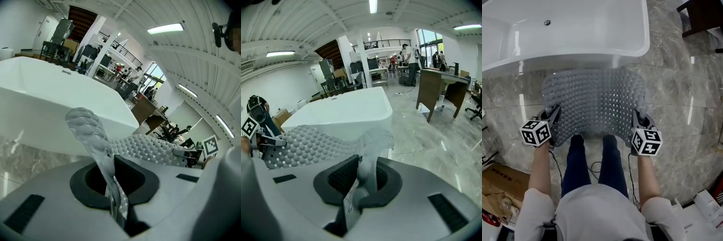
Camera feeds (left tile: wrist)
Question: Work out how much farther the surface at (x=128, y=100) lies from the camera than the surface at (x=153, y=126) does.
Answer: The surface at (x=128, y=100) is 195 cm farther back.

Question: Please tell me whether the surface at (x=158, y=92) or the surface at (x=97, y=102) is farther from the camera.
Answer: The surface at (x=158, y=92) is farther.

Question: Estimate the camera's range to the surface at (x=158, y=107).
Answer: Somewhere near 523 cm.

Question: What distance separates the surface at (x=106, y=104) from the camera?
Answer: 50 cm or so.

